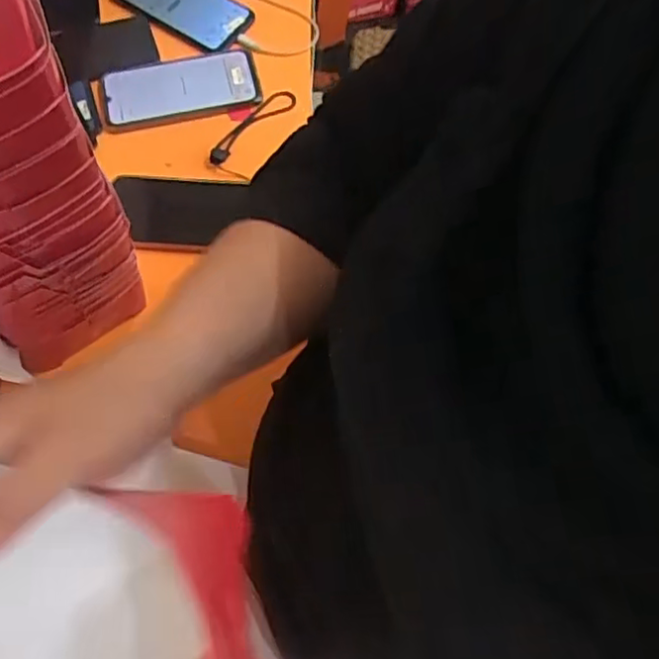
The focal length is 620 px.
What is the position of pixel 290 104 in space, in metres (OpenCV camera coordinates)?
(-0.049, -0.241, 0.682)

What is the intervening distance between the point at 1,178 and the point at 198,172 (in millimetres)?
337

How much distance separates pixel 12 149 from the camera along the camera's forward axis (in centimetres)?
29.8

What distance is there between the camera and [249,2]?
0.737m

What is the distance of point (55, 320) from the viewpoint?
460 mm

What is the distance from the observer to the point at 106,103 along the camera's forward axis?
25.89 inches

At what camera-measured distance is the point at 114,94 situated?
0.656 meters

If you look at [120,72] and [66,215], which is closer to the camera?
[66,215]

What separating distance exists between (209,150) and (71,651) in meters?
0.490

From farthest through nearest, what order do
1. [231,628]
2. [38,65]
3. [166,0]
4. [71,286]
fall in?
[166,0] > [71,286] > [38,65] > [231,628]

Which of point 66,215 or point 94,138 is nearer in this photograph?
point 66,215

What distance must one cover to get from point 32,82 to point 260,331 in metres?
0.156

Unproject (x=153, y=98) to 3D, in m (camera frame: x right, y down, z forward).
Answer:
(-0.193, -0.246, 0.655)

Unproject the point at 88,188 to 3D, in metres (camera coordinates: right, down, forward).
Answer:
(-0.150, -0.087, 0.368)

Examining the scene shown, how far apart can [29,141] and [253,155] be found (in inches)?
14.13

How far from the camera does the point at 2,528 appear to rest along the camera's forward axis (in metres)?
0.199

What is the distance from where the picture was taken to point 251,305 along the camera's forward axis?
291 millimetres

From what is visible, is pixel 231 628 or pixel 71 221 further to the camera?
pixel 71 221

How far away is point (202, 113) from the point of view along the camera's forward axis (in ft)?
2.176

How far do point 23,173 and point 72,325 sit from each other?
0.192m

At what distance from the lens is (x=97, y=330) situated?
0.536 metres

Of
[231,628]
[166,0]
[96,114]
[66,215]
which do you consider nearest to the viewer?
[231,628]

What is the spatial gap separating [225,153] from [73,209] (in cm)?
29.4
